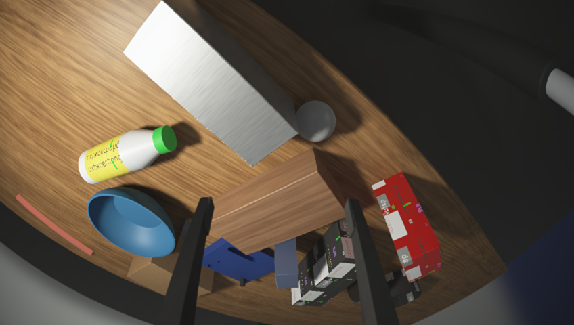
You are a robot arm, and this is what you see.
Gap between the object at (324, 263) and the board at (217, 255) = 3.1 centimeters
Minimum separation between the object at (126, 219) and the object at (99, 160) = 1.3 centimeters
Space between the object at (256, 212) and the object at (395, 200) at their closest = 4.4 centimeters
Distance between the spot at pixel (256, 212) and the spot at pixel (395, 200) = 18.1 centimeters
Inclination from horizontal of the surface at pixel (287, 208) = 0°
